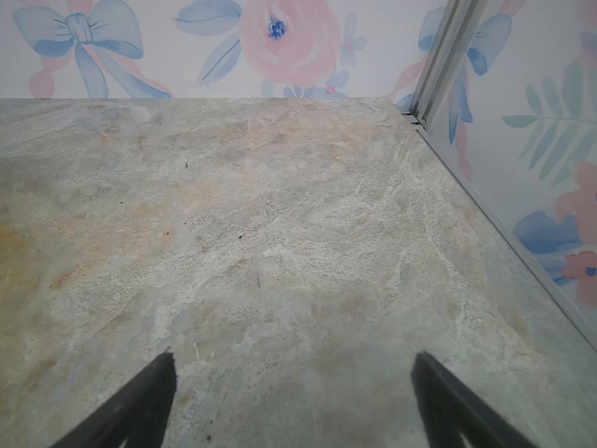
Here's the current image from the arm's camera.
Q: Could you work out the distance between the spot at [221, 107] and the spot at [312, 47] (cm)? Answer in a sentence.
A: The distance from the spot at [221, 107] to the spot at [312, 47] is 15.7 centimeters.
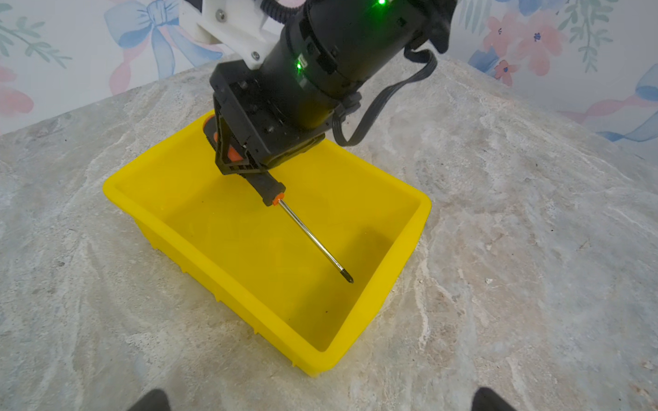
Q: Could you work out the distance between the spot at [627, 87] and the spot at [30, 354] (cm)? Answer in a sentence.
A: The distance from the spot at [627, 87] to the spot at [30, 354] is 83.9 centimeters.
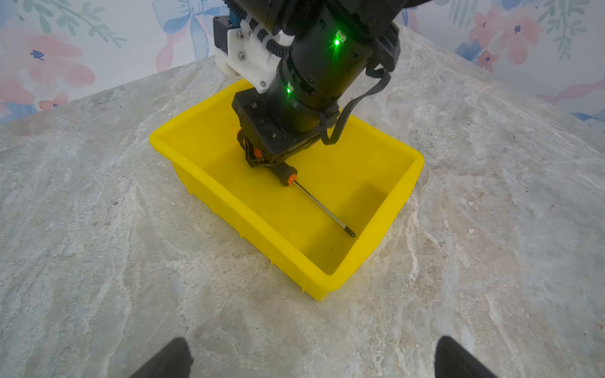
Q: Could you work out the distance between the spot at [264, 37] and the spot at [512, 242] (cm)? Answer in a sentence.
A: The distance from the spot at [264, 37] to the spot at [512, 242] is 35.9 centimeters.
